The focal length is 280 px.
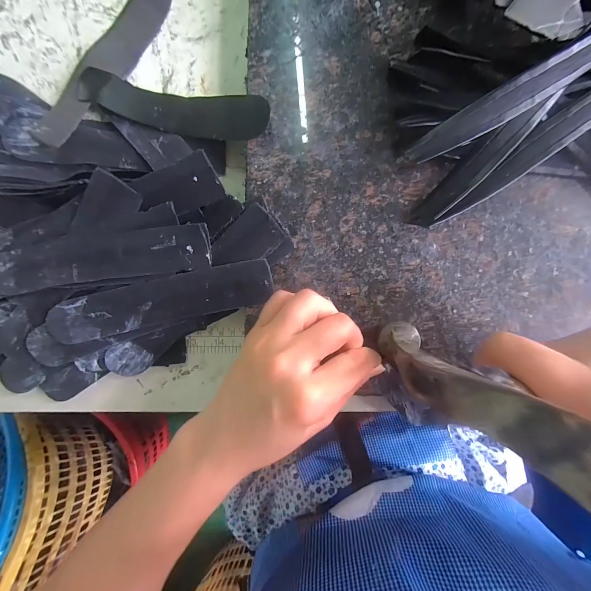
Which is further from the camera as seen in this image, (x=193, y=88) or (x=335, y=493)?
(x=335, y=493)

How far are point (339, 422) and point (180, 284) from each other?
9.39 inches

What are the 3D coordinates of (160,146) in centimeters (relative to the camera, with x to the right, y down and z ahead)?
(-11.6, -12.8, 24.0)

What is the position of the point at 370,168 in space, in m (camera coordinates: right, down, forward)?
(0.060, -0.102, 0.223)

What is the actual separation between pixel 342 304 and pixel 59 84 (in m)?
0.323

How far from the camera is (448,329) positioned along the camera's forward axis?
221mm

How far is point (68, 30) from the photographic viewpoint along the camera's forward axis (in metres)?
0.253

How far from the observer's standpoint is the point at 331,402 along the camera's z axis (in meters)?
0.158

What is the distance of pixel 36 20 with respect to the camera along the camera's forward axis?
253 millimetres

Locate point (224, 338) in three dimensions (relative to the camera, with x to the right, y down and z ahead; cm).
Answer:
(-6.4, 3.8, 25.0)

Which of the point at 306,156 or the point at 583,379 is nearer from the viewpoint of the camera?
the point at 583,379

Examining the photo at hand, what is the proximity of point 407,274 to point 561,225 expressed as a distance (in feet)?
0.404

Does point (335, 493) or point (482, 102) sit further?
point (335, 493)

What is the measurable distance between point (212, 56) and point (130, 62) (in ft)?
0.240

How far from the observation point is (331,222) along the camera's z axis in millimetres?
224

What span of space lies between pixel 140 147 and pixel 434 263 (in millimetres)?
264

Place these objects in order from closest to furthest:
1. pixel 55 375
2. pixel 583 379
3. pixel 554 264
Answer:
pixel 583 379 < pixel 554 264 < pixel 55 375

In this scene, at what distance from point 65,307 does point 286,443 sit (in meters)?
0.207

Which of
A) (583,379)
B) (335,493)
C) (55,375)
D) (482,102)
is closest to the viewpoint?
(583,379)

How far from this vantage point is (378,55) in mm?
221

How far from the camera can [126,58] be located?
250 millimetres

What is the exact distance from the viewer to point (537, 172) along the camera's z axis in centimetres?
21.7

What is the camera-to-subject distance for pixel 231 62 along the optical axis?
25.1cm
